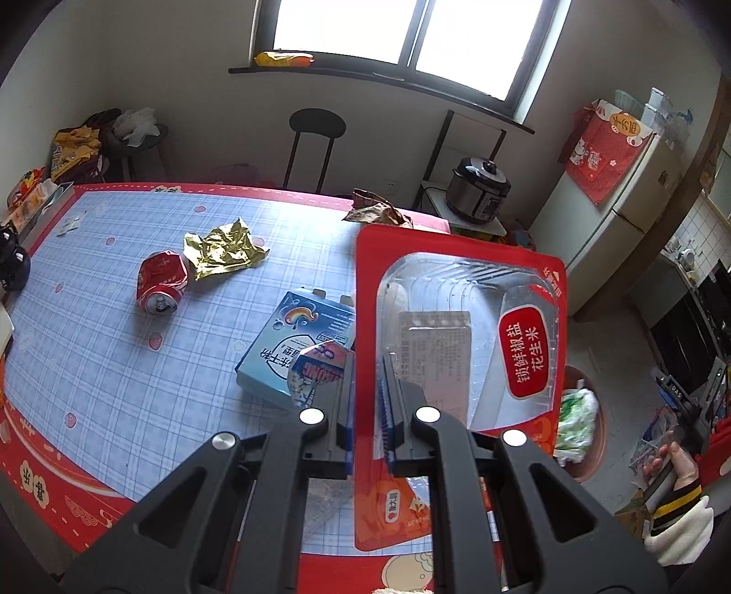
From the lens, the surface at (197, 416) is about 11 in away.
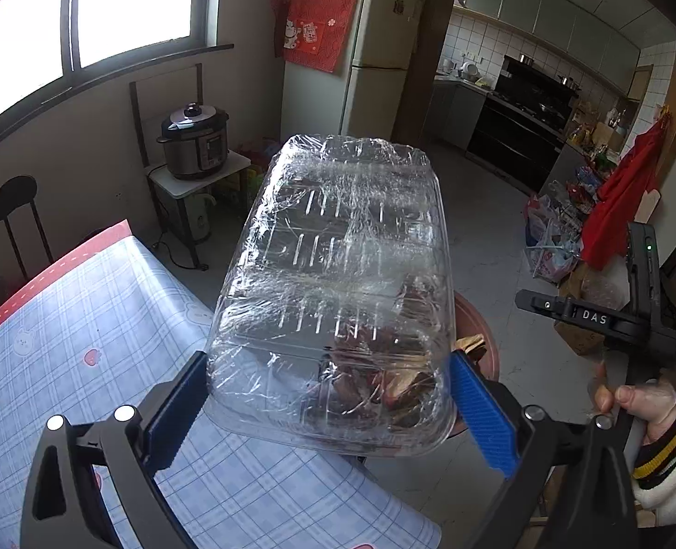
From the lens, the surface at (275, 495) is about 8 in away.
